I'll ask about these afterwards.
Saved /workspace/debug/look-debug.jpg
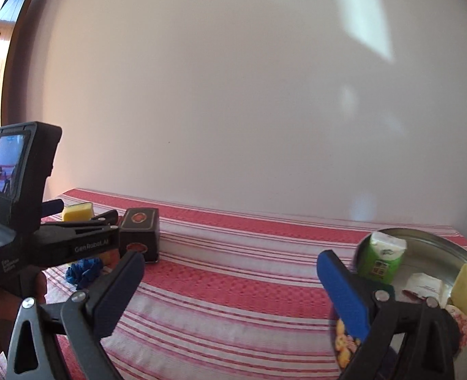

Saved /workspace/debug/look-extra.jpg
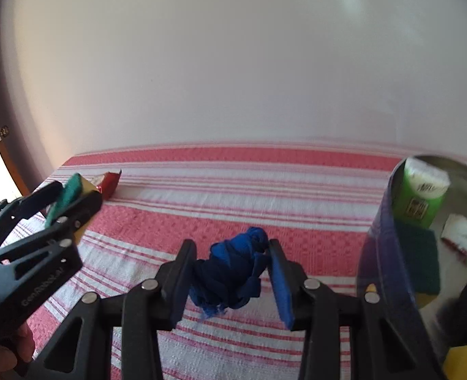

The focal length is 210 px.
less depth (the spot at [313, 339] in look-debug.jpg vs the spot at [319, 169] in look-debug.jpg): spot at [313, 339] in look-debug.jpg
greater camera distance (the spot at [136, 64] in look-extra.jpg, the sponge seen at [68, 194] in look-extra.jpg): spot at [136, 64] in look-extra.jpg
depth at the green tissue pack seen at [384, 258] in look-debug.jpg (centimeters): 18.8
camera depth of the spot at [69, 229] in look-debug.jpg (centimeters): 12.9
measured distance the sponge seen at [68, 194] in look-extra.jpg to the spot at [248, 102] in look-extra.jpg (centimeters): 31.4
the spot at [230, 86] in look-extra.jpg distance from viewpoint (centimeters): 33.8
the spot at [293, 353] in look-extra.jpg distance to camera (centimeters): 11.5
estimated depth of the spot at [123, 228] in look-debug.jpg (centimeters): 24.3
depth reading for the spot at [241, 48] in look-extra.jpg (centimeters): 29.0
